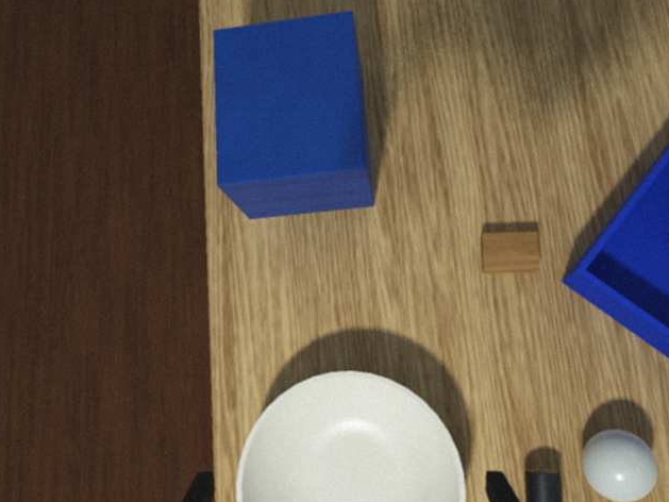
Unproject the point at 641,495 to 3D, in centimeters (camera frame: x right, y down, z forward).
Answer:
(17.1, 13.6, 33.3)

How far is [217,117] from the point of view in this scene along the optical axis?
371mm

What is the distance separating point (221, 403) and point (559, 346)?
8.95 inches

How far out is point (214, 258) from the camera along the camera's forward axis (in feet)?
1.41

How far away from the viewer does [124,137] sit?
4.216 ft

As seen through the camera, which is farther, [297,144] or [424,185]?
[424,185]

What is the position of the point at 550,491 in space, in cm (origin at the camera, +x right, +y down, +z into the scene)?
(12.6, 14.1, 34.9)

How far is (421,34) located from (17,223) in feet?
3.65

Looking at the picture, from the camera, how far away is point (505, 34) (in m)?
0.44

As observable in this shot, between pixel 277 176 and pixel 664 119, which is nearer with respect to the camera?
pixel 277 176

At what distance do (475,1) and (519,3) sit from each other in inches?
1.26

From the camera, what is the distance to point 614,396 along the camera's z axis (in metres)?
0.38

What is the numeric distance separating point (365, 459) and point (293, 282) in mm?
127

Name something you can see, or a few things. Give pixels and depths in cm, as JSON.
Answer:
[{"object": "box", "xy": [291, 117], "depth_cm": 36.4}, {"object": "ball", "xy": [619, 466], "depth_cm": 33.0}, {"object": "block", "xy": [509, 252], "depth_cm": 39.1}, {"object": "bowl", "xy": [350, 449], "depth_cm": 38.5}]

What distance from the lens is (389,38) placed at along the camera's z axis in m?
0.45

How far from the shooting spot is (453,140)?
427mm

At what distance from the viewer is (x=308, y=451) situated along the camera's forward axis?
1.271 feet
